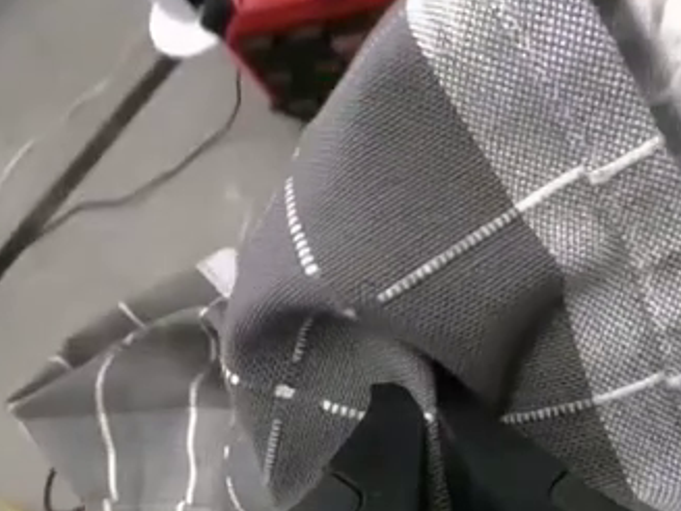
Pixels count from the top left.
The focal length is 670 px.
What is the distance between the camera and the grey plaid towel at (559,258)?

102 mm

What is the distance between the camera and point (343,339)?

111 mm

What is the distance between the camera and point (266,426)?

122 mm

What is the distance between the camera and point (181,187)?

1596 mm

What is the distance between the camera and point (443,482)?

88 mm

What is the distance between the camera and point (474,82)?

100 mm

